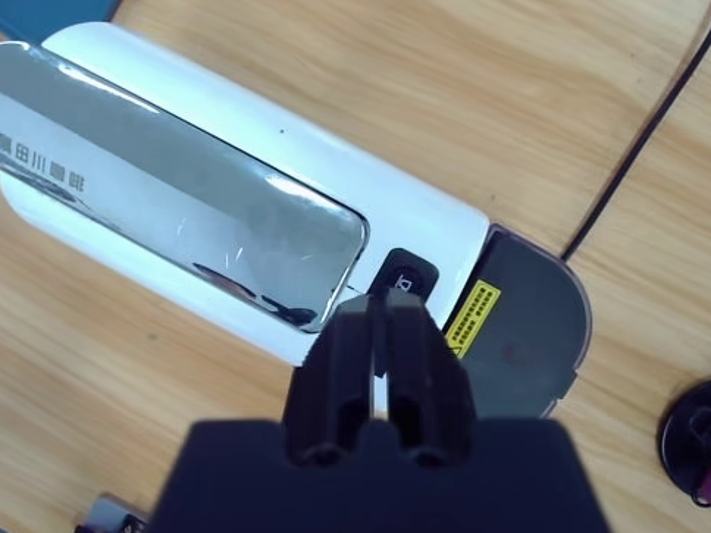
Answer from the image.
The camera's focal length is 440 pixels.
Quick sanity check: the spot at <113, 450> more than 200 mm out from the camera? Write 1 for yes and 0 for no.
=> 1
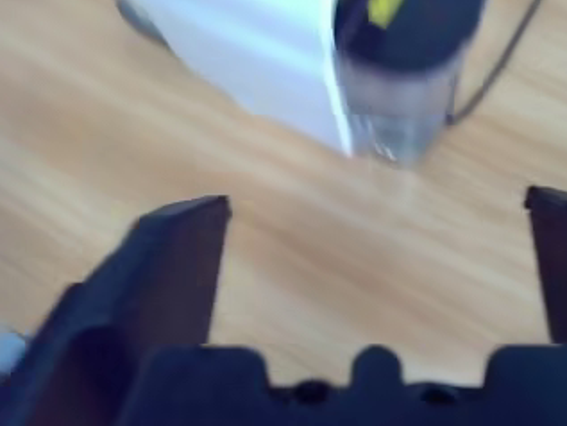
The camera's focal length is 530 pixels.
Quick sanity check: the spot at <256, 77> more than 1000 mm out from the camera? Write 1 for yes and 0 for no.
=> 0
